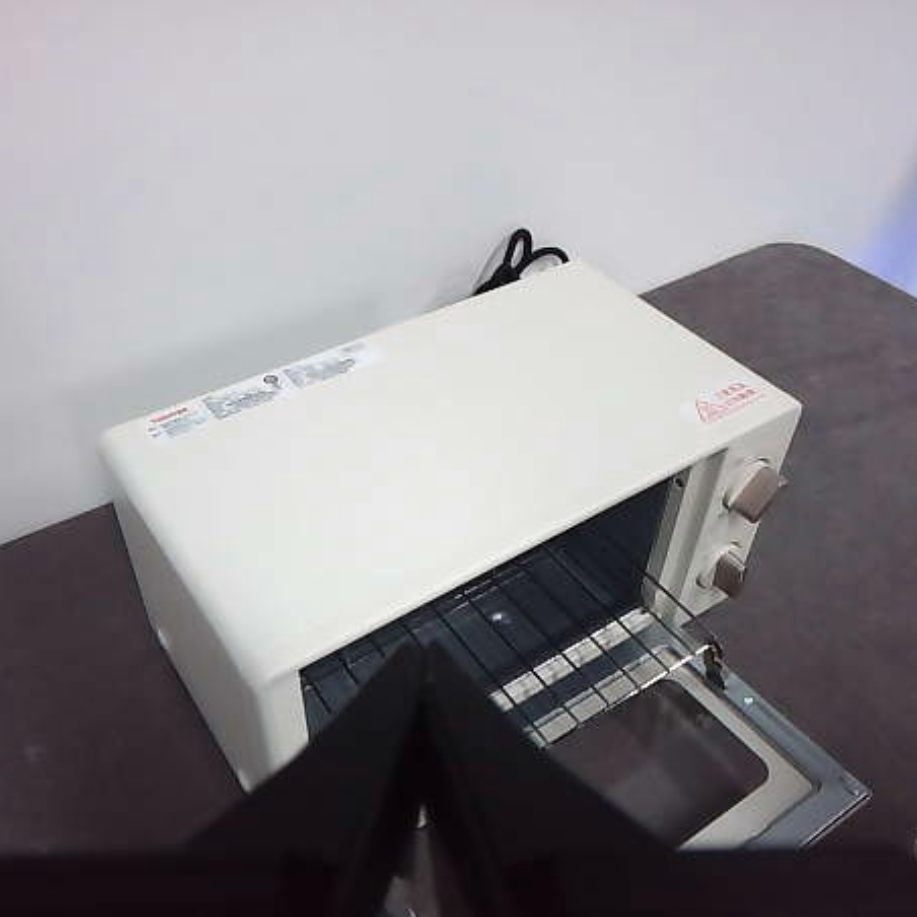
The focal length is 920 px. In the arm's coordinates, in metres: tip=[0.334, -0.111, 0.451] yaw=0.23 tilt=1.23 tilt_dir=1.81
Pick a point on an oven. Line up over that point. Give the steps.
Oven: at (445, 449)
Spot straight below the gripper: below the image
Offset right in the image ≈ 0.010 m
Offset up in the image ≈ 0.335 m
Image right, in the arm's axes = (cos(yaw), sin(yaw)) = (cos(0.23), sin(0.23)) = (0.974, 0.228)
Image up, in the arm's axes = (-sin(yaw), cos(yaw)) = (-0.228, 0.974)
Move = offset right × image right + offset up × image up = 0.010 × (0.974, 0.228) + 0.335 × (-0.228, 0.974) = (-0.067, 0.329) m
Target = tip + move = (0.334, -0.111) + (-0.067, 0.329) = (0.267, 0.218) m
Length of the move = √((-0.067)² + 0.329²) = 0.336 m
Lined up before the move (within 0.02 m)? 0.336 ≥ 0.02, so no
